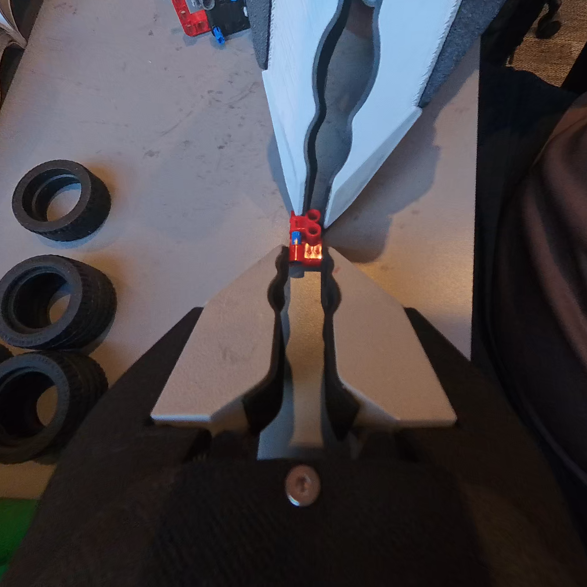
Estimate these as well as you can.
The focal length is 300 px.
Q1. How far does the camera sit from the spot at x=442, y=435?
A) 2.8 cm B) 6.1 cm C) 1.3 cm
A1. B)

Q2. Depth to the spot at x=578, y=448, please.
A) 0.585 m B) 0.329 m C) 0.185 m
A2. C)

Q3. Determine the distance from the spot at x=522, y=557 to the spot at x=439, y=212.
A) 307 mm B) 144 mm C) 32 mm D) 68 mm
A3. B)

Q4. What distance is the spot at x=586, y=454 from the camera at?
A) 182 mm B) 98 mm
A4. A)

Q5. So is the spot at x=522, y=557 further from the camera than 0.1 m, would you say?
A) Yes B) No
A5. B)

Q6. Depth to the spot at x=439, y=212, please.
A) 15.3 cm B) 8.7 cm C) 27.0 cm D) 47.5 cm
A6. A)

